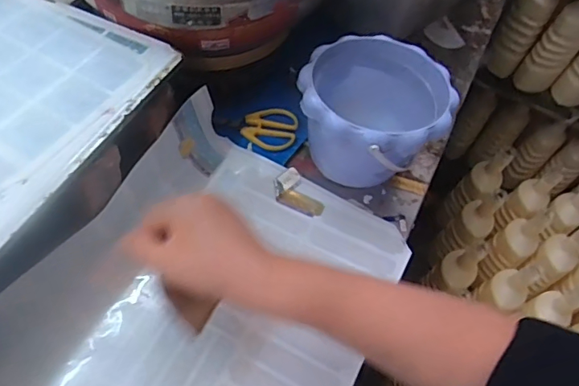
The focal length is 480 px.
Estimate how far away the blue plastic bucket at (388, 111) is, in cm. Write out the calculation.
Edges: (299, 107), (459, 107)
Physical size ≈ 17.4 cm
Size in pixels = 459 - 299 = 160 px
Distance = focal length * physical size / size in pixels = 480 * 17.4 / 160 = 52.2 cm
